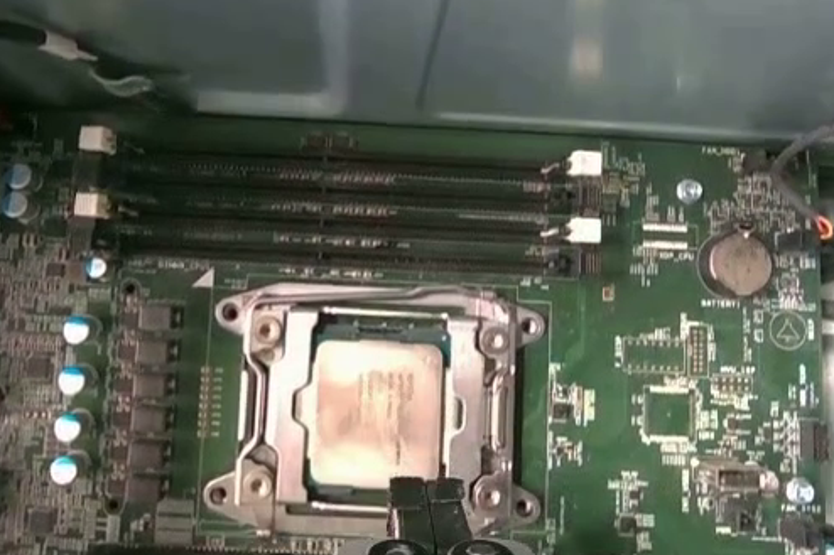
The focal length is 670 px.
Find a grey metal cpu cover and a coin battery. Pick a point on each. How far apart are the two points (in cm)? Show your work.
Grey metal cpu cover: at (286, 422), depth ≈ 20.0 cm
Coin battery: at (736, 258), depth ≈ 21.1 cm
Difference across the image ≈ 14.9 cm
Depth difference = 21.1 − 20.0 = 1.1 cm
Straight-line distance = √(difference across the image² + depth difference²) = √(14.9² + 1.1²) = 14.9 cm
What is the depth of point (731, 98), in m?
0.187
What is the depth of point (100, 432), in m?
0.204
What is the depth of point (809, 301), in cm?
21.6
